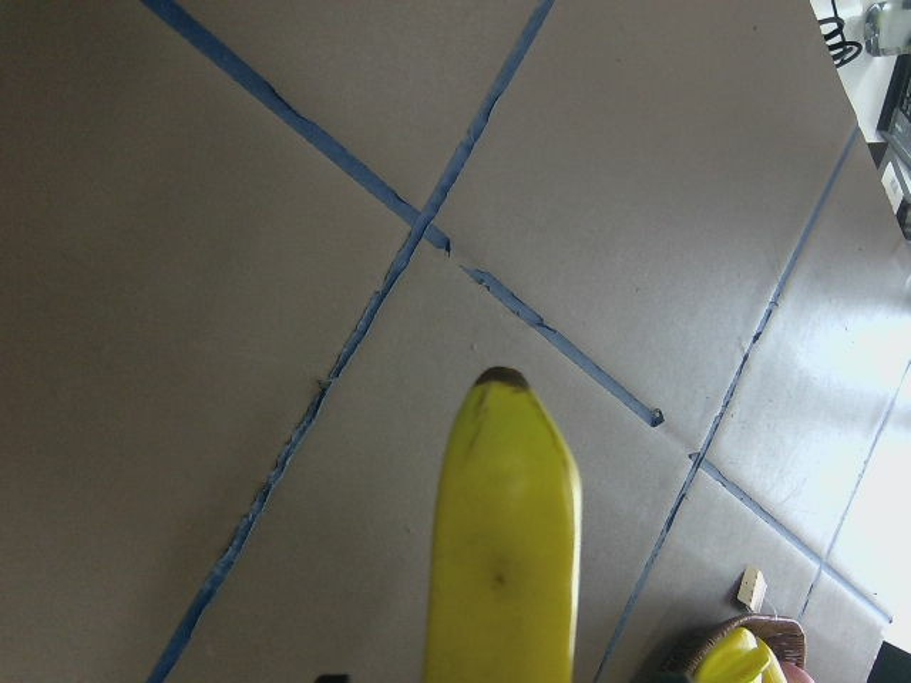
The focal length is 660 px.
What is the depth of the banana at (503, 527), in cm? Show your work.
Real size ≈ 2.9 cm
Opposite edges: (434, 523), (578, 532)
Size in the image = √((578 − 434)² + (532 − 523)²) = 144 px
Distance from the camera = focal length × real size / size in the image = 660 × 2.9 / 144 = 13.3 cm
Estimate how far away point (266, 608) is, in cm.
37.6
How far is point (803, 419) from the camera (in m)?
0.75
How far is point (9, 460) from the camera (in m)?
0.28
